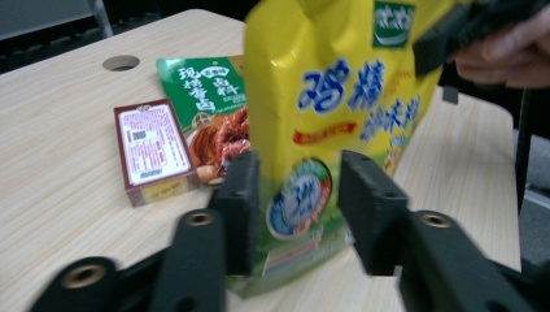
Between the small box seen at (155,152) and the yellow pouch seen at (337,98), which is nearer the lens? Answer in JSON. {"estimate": "yellow pouch"}
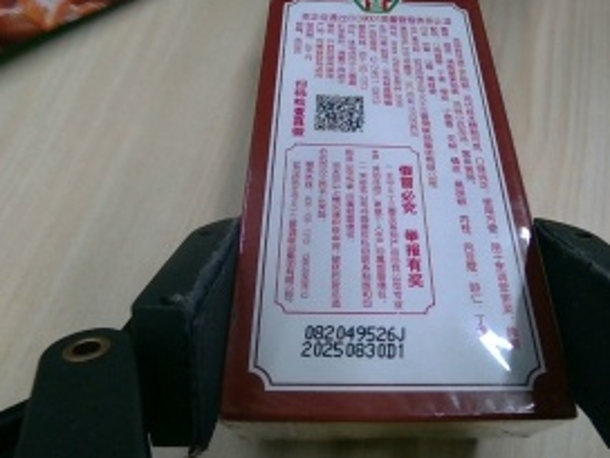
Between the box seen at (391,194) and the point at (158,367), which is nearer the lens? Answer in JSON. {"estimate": "point at (158,367)"}
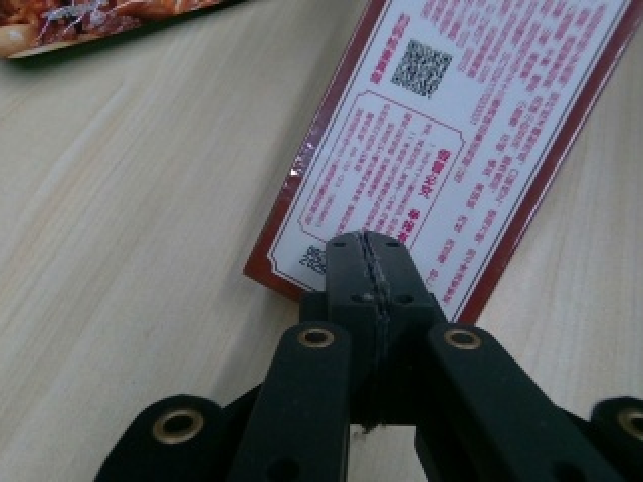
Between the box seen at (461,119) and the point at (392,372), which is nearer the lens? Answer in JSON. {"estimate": "point at (392,372)"}
